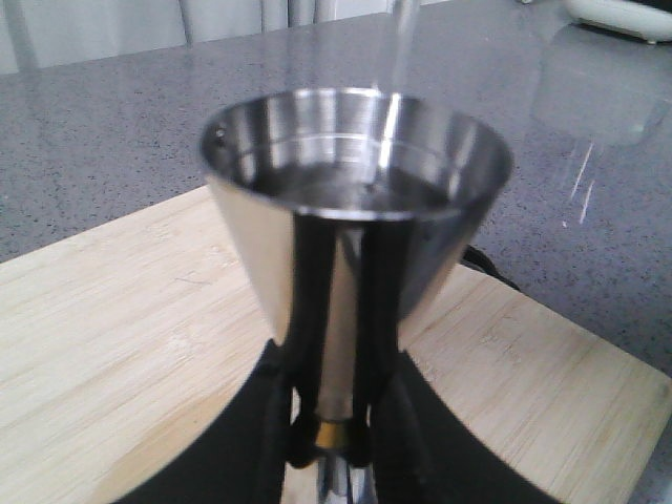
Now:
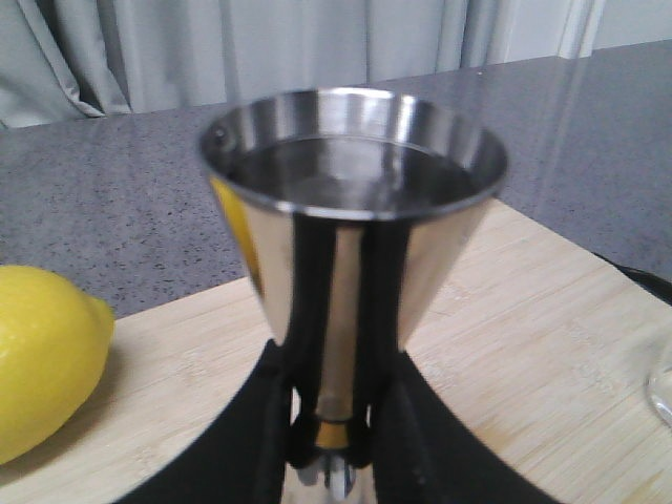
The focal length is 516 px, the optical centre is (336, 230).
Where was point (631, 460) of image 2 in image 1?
hidden
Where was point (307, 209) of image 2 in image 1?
moved
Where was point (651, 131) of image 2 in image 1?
[458, 84]
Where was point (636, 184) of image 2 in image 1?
hidden
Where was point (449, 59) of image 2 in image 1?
[276, 17]
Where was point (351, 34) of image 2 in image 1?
out of view
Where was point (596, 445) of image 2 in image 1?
hidden
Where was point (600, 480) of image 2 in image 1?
hidden
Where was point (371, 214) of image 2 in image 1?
moved
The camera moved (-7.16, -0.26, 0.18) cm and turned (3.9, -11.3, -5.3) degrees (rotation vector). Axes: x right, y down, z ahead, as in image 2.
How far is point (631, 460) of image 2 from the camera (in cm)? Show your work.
Match in image 1: hidden, so can't triangulate
Estimated depth ≈ 20.5 cm
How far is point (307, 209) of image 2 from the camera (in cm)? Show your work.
Match in image 1: it moved, so can't triangulate
Estimated depth ≈ 6.2 cm
